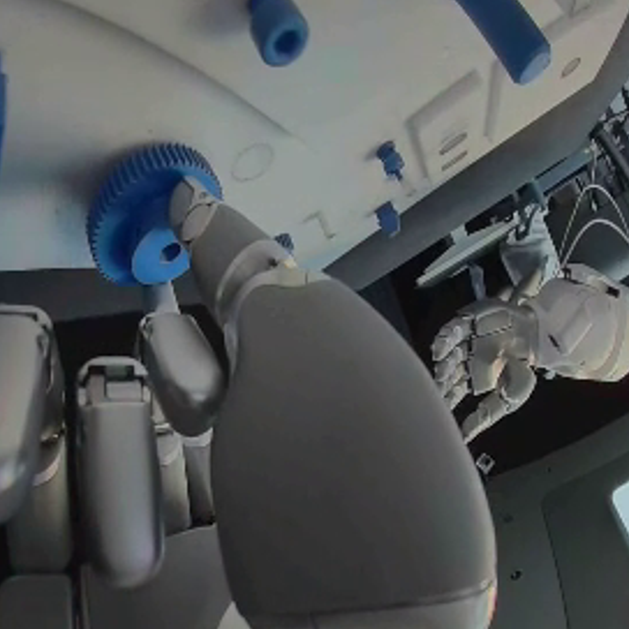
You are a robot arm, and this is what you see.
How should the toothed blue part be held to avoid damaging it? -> Grip it gently but securely by its hub or flat faces, keeping pressure off the teeth.
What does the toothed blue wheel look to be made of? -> Blue plastic
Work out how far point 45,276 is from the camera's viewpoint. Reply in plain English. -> From where the picture was taken, point 45,276 is about 137 millimetres away.
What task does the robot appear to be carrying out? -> It seems to be picking up or placing a blue gear on a pale work surface.
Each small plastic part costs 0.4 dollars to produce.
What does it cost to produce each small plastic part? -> Each small plastic part costs 0.4 dollars to produce.
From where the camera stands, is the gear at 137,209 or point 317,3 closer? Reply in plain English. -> Of the two, the gear at 137,209 and point 317,3, the one nearest the camera is point 317,3.
